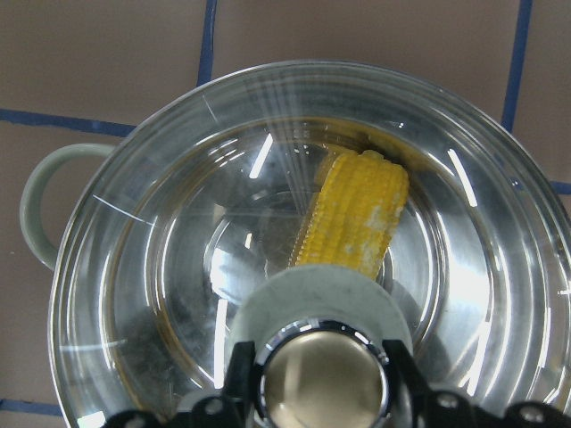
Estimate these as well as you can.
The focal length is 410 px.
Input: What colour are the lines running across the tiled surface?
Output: Dark blue
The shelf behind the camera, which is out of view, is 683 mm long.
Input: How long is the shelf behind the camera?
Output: 683 mm
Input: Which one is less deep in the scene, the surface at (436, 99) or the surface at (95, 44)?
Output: The surface at (436, 99)
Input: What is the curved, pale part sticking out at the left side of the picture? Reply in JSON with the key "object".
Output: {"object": "pot handle"}
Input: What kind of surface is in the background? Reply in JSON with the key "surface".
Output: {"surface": "brown tiles"}
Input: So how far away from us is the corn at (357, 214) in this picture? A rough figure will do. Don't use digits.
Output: Twenty-four centimetres
